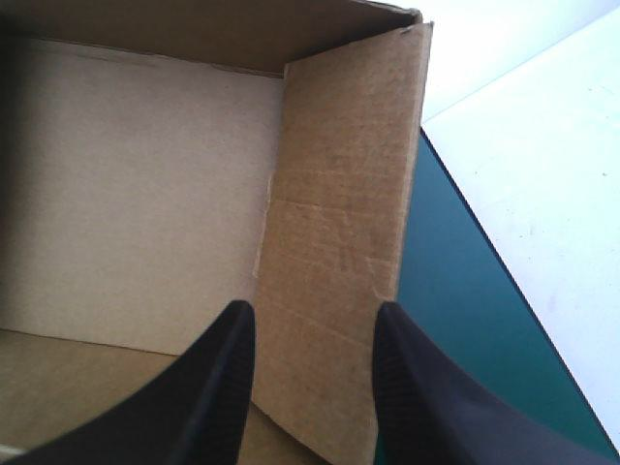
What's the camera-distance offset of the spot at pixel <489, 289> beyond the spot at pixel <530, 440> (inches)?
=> around 8.6 inches
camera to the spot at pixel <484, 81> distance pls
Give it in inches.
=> around 13.9 inches
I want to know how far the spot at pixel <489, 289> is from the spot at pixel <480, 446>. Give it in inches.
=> around 9.3 inches
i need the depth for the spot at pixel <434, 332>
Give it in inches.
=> around 11.1 inches
